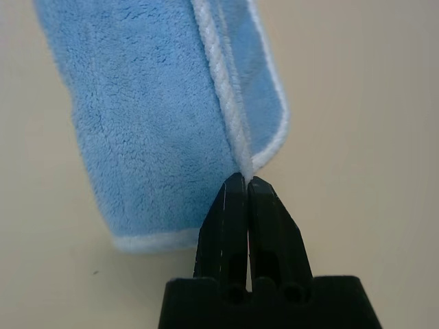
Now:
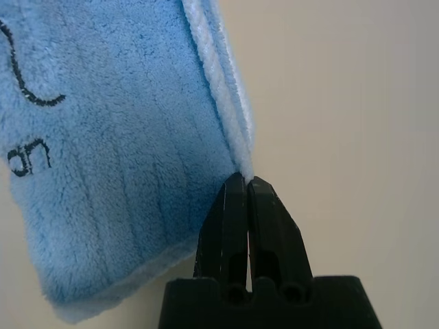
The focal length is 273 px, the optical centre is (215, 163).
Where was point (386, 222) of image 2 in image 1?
[417, 225]
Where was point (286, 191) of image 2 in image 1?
[318, 178]
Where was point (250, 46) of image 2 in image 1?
[291, 61]
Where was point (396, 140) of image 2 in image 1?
[425, 149]
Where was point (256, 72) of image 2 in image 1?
[295, 80]
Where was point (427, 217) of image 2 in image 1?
out of view
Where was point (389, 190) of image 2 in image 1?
[419, 195]
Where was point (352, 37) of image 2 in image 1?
[378, 58]
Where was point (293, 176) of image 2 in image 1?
[324, 166]
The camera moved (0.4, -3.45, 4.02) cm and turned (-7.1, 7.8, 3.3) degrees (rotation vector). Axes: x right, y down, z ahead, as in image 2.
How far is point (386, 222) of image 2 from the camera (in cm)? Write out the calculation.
Same point in image 1: (417, 225)
Lens distortion: small
Corrected for the turn = (417, 225) rotated by (7.1, -7.8, -3.3) degrees = (364, 177)
Parallax in y = 177 − 222 = -45 px
Pixels from centre = 177 − 163 = 14 px
Depth = (focal length × move down − pixels from centre × move ahead) / parallax = (273 × (-3.45) − 14 × 4.02) / (-45) = (-941.85 − 56.28) / (-45) = -998.13 / (-45) = 22.2 cm
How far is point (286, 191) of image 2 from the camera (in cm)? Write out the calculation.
Same point in image 1: (318, 178)
Lens distortion: small
Corrected for the turn = (318, 178) rotated by (7.1, -7.8, -3.3) degrees = (277, 139)
Parallax in y = 139 − 191 = -52 px
Pixels from centre = 139 − 163 = -24 px
Depth = (focal length × move down − pixels from centre × move ahead) / parallax = (273 × (-3.45) − (-24) × 4.02) / (-52) = (-941.85 − (-96.48)) / (-52) = -845.37 / (-52) = 16.3 cm
